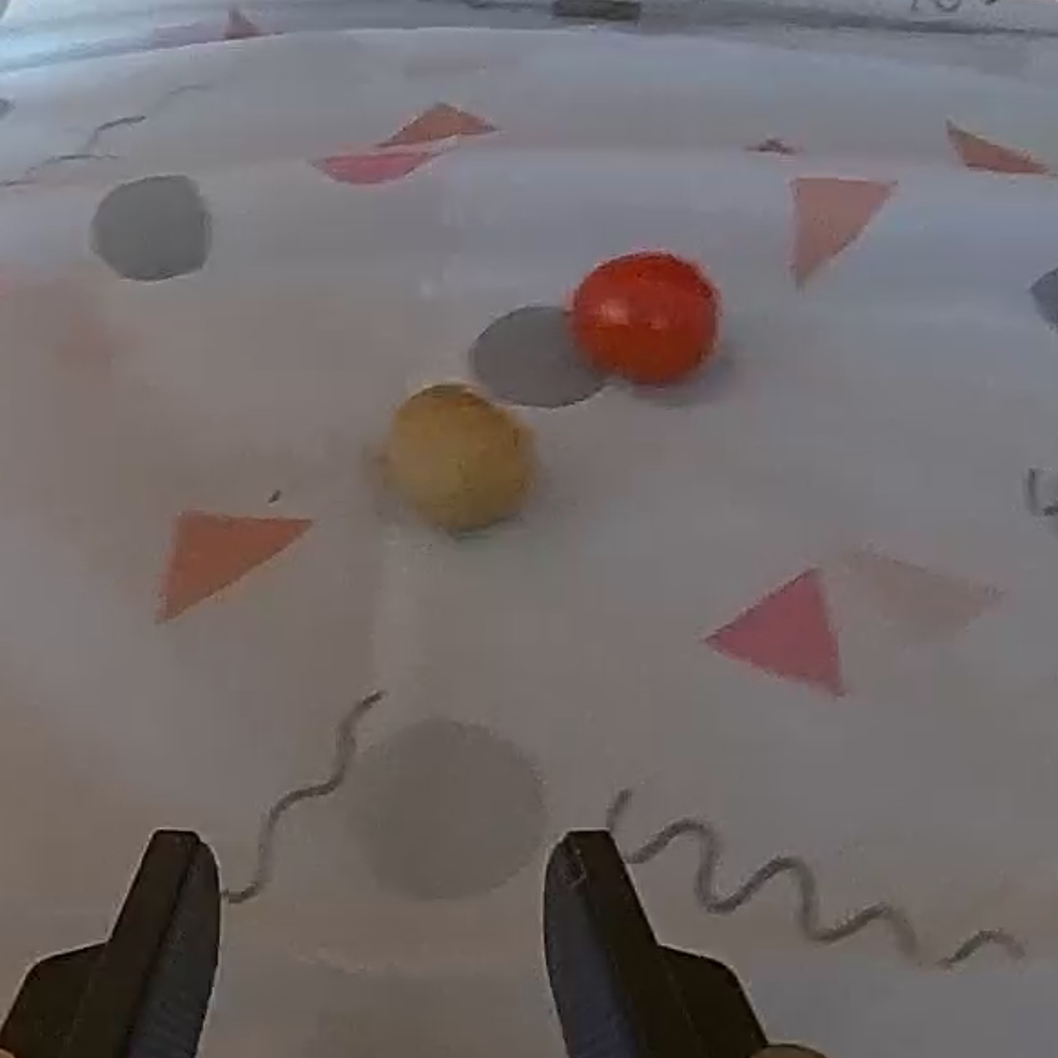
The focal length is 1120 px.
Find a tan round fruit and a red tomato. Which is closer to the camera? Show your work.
Tan round fruit: pixel (458, 454), depth: about 20.1 cm
Red tomato: pixel (639, 307), depth: about 22.1 cm
Comparison: 20.1 < 22.1
Closer to the camera: tan round fruit
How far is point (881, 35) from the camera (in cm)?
31.6
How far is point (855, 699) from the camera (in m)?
0.18
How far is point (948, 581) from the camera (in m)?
0.19
